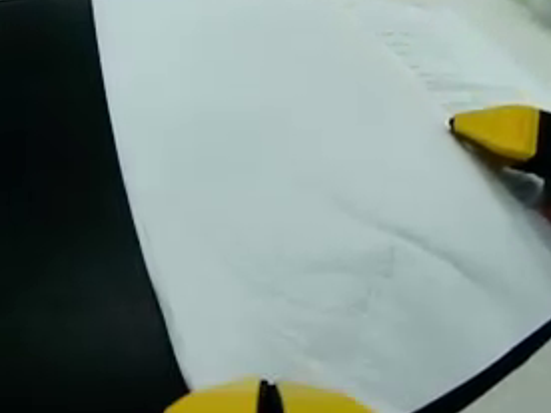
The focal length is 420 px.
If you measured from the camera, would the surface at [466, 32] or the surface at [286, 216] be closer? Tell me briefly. The surface at [286, 216] is the nearer one.
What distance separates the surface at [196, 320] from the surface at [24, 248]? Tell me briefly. It comes to 67 millimetres.
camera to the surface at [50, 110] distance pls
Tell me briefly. Depth: 174 millimetres.
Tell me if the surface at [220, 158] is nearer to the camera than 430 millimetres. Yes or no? yes
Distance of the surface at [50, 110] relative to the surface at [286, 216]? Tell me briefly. About 120 millimetres apart.
